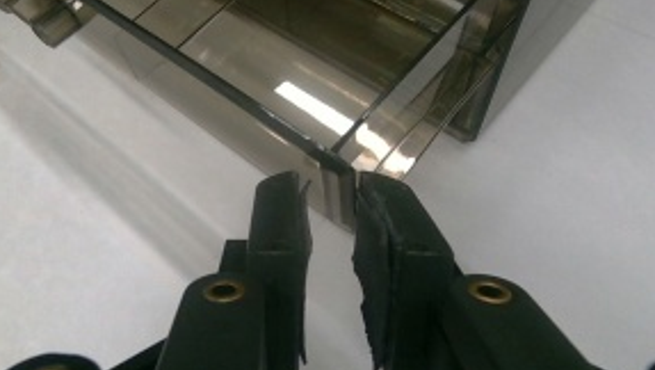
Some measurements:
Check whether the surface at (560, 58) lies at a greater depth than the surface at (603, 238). Yes.
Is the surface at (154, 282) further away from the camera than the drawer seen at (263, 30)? No.
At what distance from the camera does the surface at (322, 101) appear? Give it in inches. 7.0 in.
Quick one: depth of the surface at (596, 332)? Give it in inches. 5.3 in.
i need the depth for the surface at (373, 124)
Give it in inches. 3.6 in.
